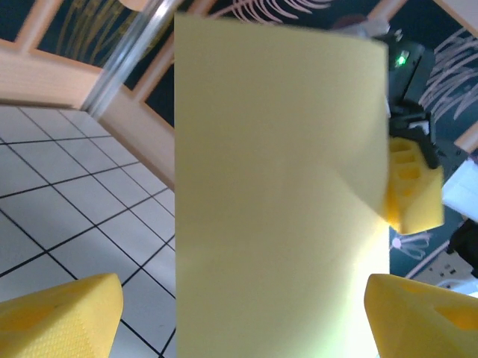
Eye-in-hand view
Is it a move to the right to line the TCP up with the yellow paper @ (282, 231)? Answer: Yes
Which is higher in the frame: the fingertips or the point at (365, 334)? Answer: The fingertips
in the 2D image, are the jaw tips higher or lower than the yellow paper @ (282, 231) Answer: Lower
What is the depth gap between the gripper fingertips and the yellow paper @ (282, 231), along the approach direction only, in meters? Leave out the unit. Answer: 0.04
